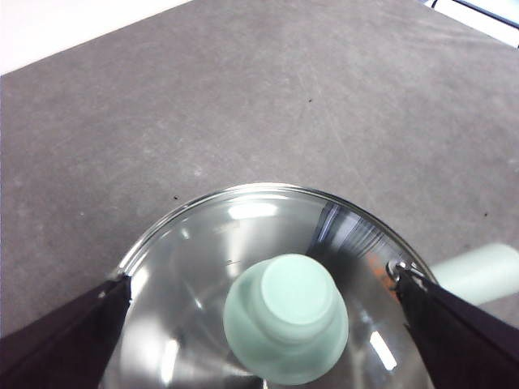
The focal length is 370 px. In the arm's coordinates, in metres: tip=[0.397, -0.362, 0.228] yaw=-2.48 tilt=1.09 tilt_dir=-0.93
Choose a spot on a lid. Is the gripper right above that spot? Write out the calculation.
Lid: at (184, 263)
Going straight down, the gripper lands at: (268, 290)
Offset right in the picture: about -0.039 m
Offset up in the picture: about 0.033 m
Picture right, in the arm's axes = (cos(yaw), sin(yaw)) = (cos(-2.48), sin(-2.48)) = (-0.789, -0.614)
Picture up, in the arm's axes = (-sin(yaw), cos(yaw)) = (0.614, -0.789)
Move = offset right * picture right + offset up * picture up = -0.039 * (-0.789, -0.614) + 0.033 * (0.614, -0.789) = (0.051, -0.002) m
New position = tip + move = (0.397, -0.362) + (0.051, -0.002) = (0.448, -0.364) m
Distance to move = sqrt(0.051^2 + (-0.002)^2) = 0.051 m
Lined up (within 0.02 m)? 0.051 >= 0.02, so no
